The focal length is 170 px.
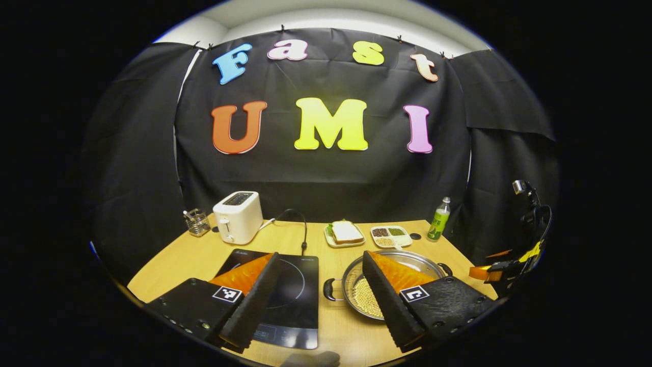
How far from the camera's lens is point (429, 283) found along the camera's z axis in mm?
68

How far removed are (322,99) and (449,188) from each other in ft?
3.012

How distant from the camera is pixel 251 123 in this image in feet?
2.217

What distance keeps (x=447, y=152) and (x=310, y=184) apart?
81.0cm

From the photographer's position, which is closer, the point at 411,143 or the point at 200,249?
the point at 200,249

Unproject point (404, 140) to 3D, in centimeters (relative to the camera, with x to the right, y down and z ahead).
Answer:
(40.4, -25.9, 72.9)

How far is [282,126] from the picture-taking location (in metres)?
0.701

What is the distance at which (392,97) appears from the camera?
68.2 centimetres

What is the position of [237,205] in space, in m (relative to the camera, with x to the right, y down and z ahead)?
(-0.297, 0.079, 0.496)

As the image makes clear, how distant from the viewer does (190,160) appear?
0.654 metres

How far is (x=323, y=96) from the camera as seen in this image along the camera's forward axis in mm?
678

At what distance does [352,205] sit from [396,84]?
791 mm

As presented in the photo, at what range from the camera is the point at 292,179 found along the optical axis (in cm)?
75.6

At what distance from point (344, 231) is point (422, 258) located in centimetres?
30.9

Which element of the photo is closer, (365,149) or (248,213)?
(248,213)

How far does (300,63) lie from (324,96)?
27.0 centimetres

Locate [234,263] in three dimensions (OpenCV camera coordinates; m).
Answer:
(-0.247, 0.243, 0.347)

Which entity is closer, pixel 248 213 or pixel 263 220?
pixel 248 213

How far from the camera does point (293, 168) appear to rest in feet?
2.457

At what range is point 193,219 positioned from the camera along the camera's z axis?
44.6 centimetres

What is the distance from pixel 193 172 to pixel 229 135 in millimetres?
319
